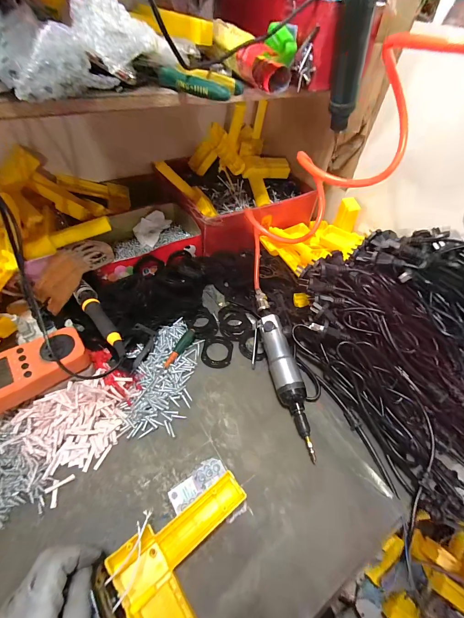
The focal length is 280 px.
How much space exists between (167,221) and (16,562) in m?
0.560

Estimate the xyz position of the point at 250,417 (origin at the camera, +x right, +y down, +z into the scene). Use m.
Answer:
(0.026, 0.155, 0.399)

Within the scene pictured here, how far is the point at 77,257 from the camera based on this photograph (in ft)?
1.483

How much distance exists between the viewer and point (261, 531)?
31.8cm

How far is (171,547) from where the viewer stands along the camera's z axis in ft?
0.944

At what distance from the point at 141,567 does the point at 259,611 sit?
0.408 ft

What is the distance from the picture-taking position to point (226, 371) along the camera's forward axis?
0.444 metres

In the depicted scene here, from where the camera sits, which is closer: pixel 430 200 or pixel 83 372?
pixel 83 372

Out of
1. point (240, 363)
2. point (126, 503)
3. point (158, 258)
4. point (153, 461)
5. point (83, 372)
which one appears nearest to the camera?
point (126, 503)

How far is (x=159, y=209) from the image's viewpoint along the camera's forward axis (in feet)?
1.975

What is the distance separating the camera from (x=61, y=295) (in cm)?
44.6

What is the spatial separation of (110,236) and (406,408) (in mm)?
606

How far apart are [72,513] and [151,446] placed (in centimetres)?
10.3

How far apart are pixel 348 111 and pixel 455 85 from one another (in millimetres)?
152

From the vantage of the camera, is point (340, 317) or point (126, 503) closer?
point (126, 503)

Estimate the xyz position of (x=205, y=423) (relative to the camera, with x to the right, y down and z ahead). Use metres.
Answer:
(-0.037, 0.159, 0.389)

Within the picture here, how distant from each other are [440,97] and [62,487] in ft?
2.480

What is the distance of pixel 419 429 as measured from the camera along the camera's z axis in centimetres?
40.2

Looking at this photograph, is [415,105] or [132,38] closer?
[132,38]

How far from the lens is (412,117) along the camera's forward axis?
18.54 inches

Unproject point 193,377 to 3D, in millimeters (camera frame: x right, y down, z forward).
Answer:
(-59, 106, 430)

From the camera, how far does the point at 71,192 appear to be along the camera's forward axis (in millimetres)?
599

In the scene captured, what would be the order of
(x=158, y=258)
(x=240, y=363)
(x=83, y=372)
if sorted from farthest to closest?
(x=158, y=258)
(x=240, y=363)
(x=83, y=372)
